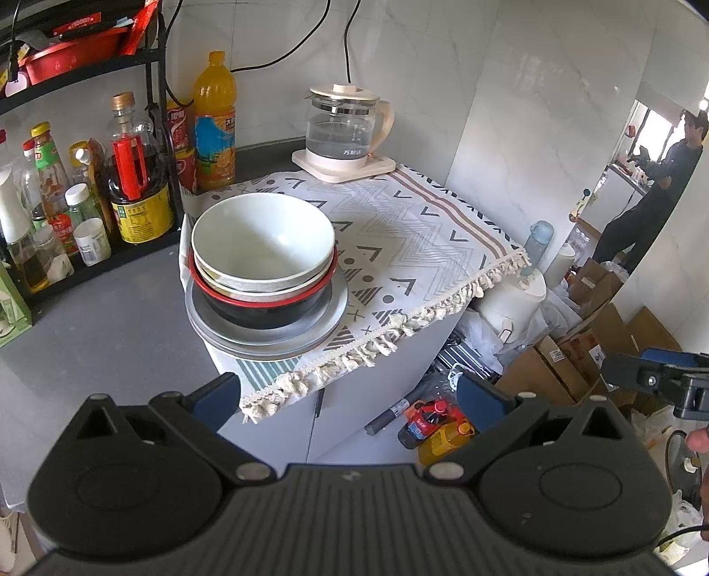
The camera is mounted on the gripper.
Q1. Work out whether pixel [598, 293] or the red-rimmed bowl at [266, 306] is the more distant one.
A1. Pixel [598, 293]

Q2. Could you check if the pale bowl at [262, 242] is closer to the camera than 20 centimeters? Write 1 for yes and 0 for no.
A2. 0

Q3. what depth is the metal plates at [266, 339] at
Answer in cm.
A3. ~34.6 centimeters

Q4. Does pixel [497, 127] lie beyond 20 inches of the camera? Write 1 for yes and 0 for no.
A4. 1

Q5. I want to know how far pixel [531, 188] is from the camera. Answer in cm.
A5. ~106.7 centimeters

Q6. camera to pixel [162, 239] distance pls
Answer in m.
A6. ~0.467 meters

